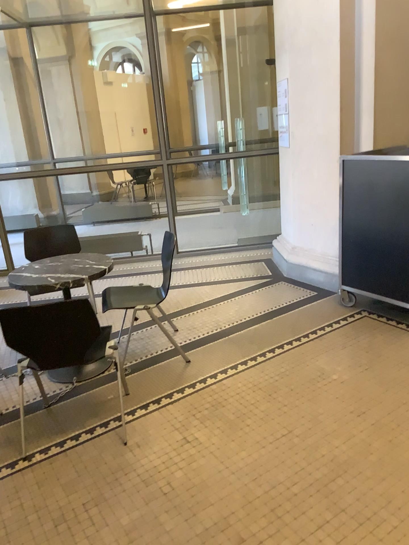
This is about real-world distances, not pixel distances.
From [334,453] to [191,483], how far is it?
0.67 m

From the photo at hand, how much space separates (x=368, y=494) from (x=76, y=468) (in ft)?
4.32

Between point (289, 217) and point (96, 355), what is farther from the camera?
point (289, 217)

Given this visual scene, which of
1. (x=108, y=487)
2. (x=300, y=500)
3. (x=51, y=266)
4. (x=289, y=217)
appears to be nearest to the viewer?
(x=300, y=500)

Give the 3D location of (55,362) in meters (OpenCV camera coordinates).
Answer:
(-0.72, 0.46, 2.19)

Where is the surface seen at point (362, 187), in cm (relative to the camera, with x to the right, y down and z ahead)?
(113, -56, 322)

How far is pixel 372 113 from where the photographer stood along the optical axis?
3.66m

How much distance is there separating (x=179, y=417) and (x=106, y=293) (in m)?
1.30

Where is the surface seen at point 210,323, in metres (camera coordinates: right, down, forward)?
(0.06, 0.45, 3.58)

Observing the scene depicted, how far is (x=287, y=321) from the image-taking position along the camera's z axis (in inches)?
137

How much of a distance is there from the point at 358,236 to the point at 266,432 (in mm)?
1714

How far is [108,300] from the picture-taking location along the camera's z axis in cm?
342

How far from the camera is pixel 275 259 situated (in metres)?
4.69

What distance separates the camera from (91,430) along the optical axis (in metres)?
2.42

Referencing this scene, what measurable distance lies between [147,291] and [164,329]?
0.57m

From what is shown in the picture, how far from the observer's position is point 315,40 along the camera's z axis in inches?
143

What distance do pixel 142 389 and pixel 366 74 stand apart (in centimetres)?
293

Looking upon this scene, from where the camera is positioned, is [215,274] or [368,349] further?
[215,274]

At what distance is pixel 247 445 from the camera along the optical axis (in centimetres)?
221

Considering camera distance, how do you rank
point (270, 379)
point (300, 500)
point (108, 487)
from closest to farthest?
point (300, 500) < point (108, 487) < point (270, 379)

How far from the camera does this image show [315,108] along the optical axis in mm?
3818

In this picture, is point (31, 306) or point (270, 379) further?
point (270, 379)

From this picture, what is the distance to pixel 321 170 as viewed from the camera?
3.95m
